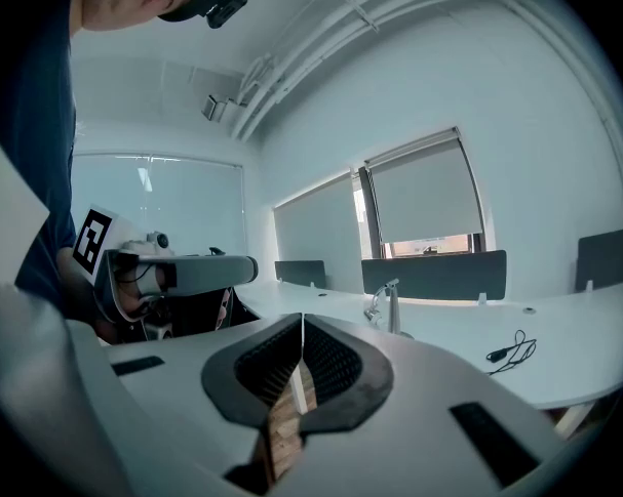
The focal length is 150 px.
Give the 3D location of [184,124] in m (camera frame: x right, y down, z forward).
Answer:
(-1.614, -1.562, 1.276)

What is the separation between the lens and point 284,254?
195.9 centimetres

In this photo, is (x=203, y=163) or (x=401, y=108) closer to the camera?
(x=401, y=108)

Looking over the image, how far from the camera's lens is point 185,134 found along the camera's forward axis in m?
1.308

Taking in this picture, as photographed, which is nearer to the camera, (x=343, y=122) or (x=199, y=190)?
(x=343, y=122)

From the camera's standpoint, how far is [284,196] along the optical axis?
5.666 ft

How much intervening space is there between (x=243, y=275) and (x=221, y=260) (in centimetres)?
2.2

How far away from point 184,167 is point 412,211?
232.1 centimetres

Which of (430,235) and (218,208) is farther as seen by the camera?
(218,208)

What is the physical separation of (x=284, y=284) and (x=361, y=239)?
96.5cm

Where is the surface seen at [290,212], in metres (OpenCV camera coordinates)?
(-0.244, -0.428, 1.806)

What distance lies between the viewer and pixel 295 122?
1456mm

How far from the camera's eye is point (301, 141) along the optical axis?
1419 millimetres

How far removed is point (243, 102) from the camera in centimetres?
139.3

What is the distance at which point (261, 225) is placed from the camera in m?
1.991

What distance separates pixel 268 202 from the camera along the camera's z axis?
6.318 feet

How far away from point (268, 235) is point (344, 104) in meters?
1.715

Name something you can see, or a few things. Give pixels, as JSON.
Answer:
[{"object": "lamp", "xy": [389, 306]}]
